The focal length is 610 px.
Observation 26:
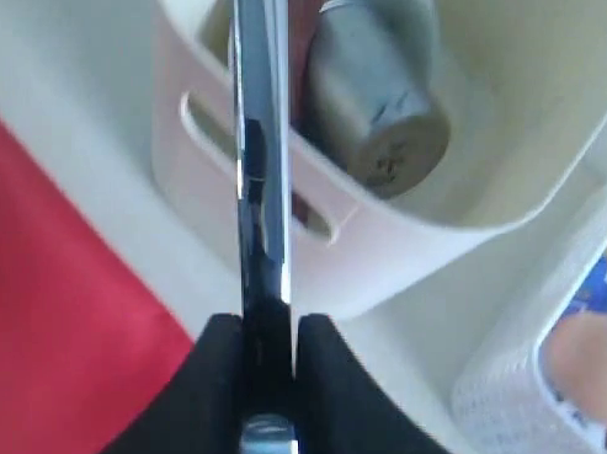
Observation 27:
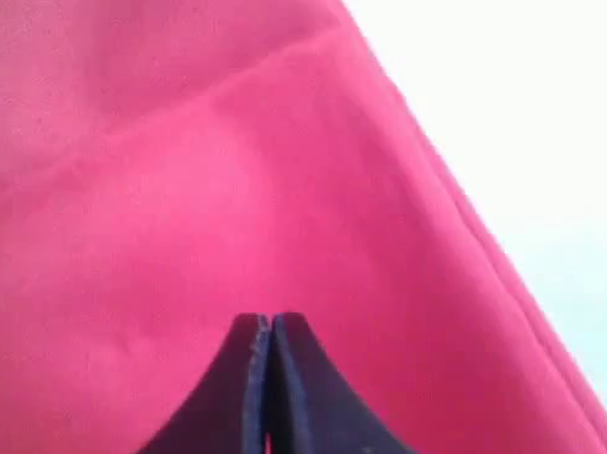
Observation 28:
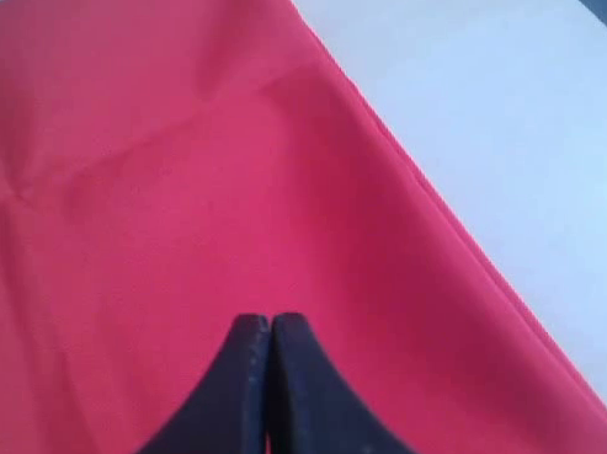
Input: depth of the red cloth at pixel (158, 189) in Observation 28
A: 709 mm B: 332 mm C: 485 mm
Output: B
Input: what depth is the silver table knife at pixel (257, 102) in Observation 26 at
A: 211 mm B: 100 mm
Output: B
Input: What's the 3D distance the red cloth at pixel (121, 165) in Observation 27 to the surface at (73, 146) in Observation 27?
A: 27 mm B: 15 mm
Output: B
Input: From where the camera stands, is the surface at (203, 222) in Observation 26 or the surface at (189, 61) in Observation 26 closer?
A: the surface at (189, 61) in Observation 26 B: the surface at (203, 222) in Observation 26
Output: A
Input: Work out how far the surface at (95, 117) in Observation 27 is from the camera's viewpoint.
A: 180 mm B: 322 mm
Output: A
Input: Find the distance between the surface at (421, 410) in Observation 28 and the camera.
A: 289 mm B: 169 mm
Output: A
